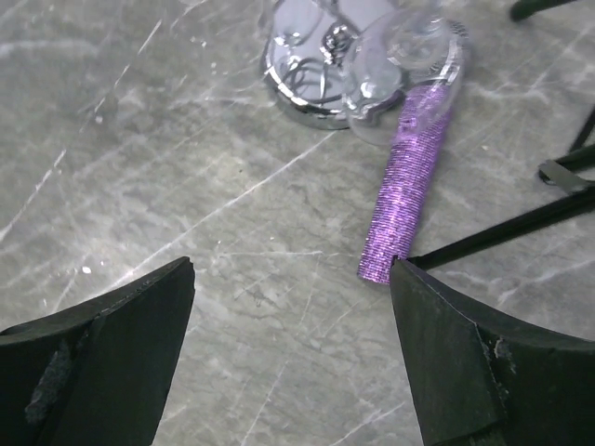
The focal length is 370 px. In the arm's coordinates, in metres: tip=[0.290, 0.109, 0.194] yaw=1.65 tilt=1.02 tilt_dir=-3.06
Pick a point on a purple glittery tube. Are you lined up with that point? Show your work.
Purple glittery tube: pixel (414, 155)
Spot straight below the gripper: (302, 269)
Error right in the image ≈ 0.095 m
Error up in the image ≈ 0.095 m
Image right, in the arm's axes = (cos(yaw), sin(yaw)) = (cos(1.65), sin(1.65)) = (-0.079, 0.997)
Image up, in the arm's axes = (-sin(yaw), cos(yaw)) = (-0.997, -0.079)
Move = error right · image right + error up · image up = 0.095 · (-0.079, 0.997) + 0.095 · (-0.997, -0.079) = (-0.102, 0.087) m
New position = tip + move = (0.290, 0.109) + (-0.102, 0.087) = (0.188, 0.196) m
Distance to move = √((-0.102)² + 0.087²) = 0.134 m
Lined up (within 0.02 m)? 0.134 ≥ 0.02, so no
